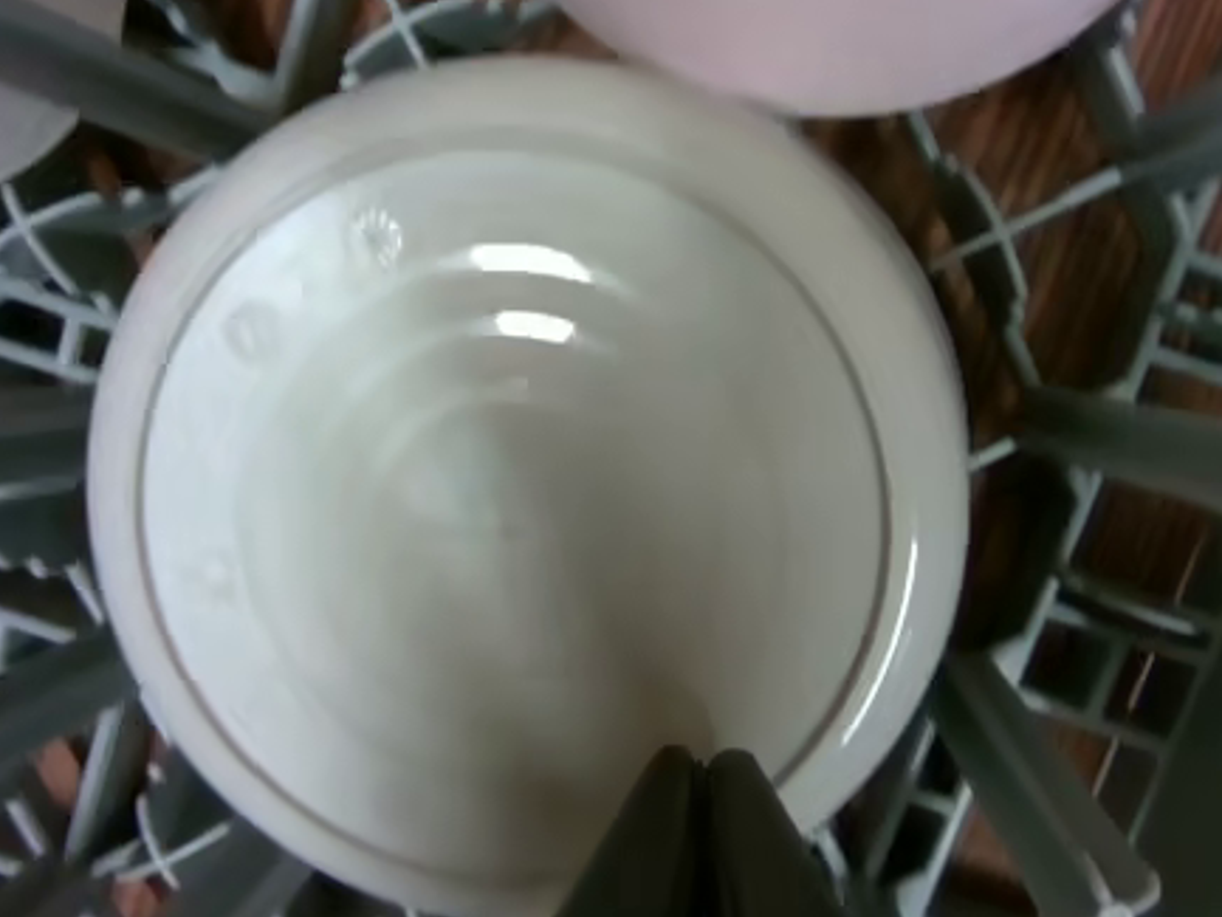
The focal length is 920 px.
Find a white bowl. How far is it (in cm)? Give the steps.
Pixel: (484, 466)
Endpoints: (113, 619), (944, 337)
Size in the image = √((944 - 113)² + (619 - 337)²) = 878 px
True size ≈ 10.4 cm
Distance from the camera = focal length · true size / size in the image = 920 · 10.4 / 878 = 10.9 cm
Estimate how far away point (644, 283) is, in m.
0.100
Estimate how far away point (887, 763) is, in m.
0.186
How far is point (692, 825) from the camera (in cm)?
7.8
